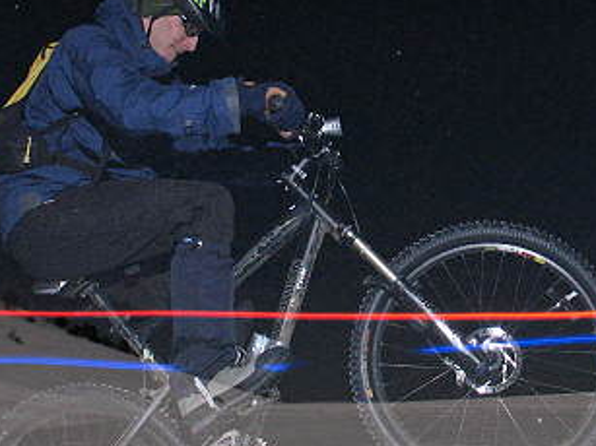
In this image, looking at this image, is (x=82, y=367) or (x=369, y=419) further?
(x=82, y=367)

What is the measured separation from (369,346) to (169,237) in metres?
0.87

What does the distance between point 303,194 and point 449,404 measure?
1.04 m

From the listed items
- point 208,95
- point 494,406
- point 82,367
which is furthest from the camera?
point 82,367

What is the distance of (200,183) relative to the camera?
4147 mm

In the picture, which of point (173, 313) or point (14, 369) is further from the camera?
point (14, 369)

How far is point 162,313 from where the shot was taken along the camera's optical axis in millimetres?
4235

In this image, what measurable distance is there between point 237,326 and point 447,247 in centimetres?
83

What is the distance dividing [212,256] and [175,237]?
140 millimetres

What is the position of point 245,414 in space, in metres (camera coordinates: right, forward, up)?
(-0.17, 4.17, -0.62)

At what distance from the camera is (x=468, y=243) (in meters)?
4.52

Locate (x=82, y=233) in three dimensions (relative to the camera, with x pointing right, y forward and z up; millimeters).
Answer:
(-679, 4088, -33)

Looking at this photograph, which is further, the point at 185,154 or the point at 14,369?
the point at 14,369

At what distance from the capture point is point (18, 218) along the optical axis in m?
4.14

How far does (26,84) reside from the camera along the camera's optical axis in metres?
4.15

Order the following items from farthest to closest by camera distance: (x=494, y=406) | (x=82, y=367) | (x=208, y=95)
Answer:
(x=82, y=367)
(x=494, y=406)
(x=208, y=95)

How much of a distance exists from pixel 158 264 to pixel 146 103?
679mm

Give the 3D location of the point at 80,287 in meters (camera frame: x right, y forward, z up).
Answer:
(-0.70, 4.16, -0.21)

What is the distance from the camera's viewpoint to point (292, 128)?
408 cm

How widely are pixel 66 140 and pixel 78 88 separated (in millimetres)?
192

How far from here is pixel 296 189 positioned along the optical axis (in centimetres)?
435

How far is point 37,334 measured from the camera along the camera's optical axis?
30.6 meters

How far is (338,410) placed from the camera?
585 inches
